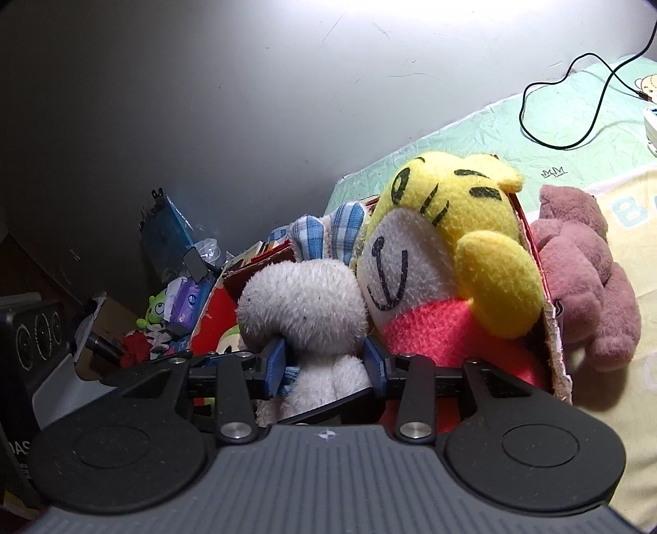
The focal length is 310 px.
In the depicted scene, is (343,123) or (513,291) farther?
(343,123)

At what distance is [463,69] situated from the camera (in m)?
0.418

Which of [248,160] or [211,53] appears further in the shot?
[248,160]

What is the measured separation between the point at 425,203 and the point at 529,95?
49.1 centimetres

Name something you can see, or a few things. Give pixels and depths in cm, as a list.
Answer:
- red cardboard box [555,349]: 7.9 cm
- brown plush bear [586,278]: 12.2 cm
- fluffy grey plush rabbit [304,312]: 14.5 cm

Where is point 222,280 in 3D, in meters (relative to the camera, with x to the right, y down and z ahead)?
(-0.117, 0.015, 0.322)

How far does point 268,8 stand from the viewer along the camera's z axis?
398 millimetres

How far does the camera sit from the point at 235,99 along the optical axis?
552mm

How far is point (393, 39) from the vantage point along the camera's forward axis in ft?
1.350

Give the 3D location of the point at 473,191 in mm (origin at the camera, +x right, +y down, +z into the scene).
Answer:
(59, -31, 112)

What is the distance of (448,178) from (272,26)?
1.735 feet

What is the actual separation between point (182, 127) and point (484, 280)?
74.2cm

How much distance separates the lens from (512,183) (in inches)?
4.98

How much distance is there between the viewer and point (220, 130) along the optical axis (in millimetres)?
614

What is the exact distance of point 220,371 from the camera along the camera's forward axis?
0.081 meters

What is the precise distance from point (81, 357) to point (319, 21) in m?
1.213

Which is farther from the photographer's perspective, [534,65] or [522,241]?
[534,65]

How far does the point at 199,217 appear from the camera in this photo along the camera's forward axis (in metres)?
0.828
